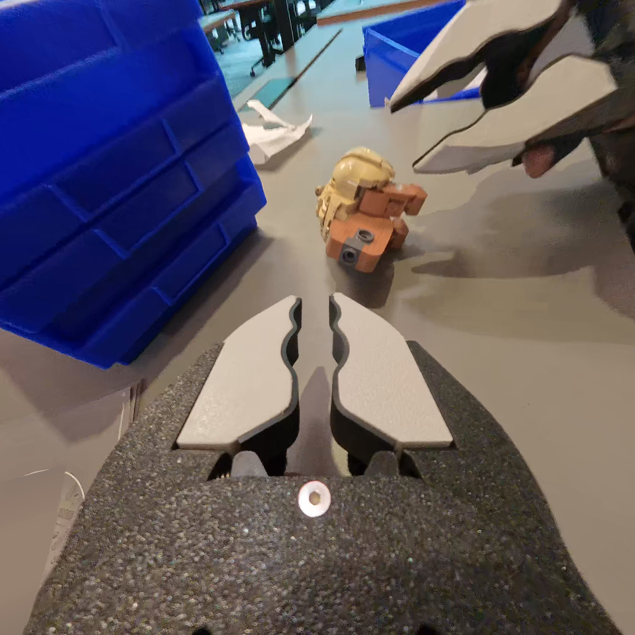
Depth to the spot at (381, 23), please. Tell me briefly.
Somewhere near 528 mm.
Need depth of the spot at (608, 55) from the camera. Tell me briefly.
Roughly 130 mm.
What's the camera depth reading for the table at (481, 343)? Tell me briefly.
Depth: 178 mm.
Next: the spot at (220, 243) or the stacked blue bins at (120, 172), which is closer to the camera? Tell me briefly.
The stacked blue bins at (120, 172).
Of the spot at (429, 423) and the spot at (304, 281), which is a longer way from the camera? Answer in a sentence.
The spot at (304, 281) is the more distant one.
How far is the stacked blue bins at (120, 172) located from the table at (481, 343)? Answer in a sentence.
They're about 249 mm apart.
